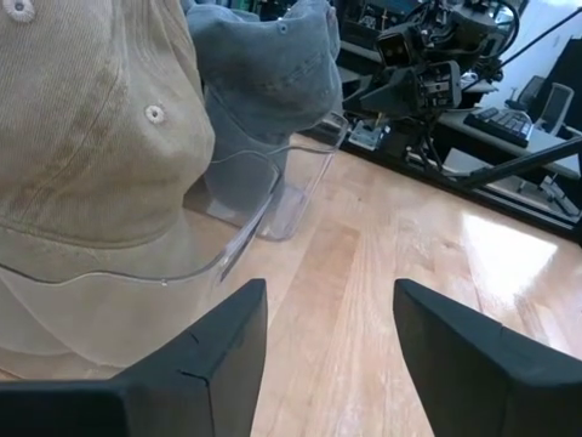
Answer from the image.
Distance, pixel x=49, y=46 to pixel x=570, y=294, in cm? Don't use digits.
fifty-nine centimetres

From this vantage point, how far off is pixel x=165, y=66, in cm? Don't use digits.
twenty-one centimetres

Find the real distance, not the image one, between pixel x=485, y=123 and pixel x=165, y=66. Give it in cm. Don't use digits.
ninety-seven centimetres

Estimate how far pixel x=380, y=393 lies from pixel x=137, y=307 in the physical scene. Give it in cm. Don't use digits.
eighteen centimetres

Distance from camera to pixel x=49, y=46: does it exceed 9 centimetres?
yes

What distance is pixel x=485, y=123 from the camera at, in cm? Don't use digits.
ninety-nine centimetres

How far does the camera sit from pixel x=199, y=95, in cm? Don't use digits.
twenty-six centimetres

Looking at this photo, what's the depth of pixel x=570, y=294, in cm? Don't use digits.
fifty centimetres

